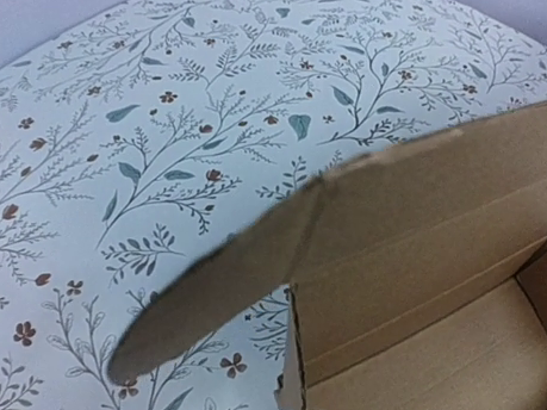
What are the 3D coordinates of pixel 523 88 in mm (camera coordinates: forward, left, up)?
(414, -300, 145)

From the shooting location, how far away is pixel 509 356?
20.5 cm

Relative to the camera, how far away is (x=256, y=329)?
228 mm

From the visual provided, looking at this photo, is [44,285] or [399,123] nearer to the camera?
[44,285]

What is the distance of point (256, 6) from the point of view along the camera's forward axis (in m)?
0.486

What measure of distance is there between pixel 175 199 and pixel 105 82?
178 mm

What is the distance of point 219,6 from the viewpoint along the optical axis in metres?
0.485

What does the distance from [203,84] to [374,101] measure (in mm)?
164

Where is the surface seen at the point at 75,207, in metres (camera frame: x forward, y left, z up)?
(0.278, 0.147, -0.001)

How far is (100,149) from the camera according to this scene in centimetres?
31.5

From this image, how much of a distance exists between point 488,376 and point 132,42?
46.4 centimetres

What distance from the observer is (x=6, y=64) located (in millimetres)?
405

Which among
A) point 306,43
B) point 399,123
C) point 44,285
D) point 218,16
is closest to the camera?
point 44,285

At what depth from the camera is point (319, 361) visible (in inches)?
7.01

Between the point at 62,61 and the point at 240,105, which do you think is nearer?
the point at 240,105

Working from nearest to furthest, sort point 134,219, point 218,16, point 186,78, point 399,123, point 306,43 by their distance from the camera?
point 134,219 → point 399,123 → point 186,78 → point 306,43 → point 218,16

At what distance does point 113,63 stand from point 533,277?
0.427m

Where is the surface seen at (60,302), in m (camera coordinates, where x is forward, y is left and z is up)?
(0.232, 0.138, -0.061)

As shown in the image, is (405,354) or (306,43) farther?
(306,43)

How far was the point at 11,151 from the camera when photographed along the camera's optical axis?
1.028 feet

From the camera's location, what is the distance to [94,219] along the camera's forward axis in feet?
0.895

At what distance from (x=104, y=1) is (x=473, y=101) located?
18.98 inches

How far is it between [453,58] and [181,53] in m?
0.316
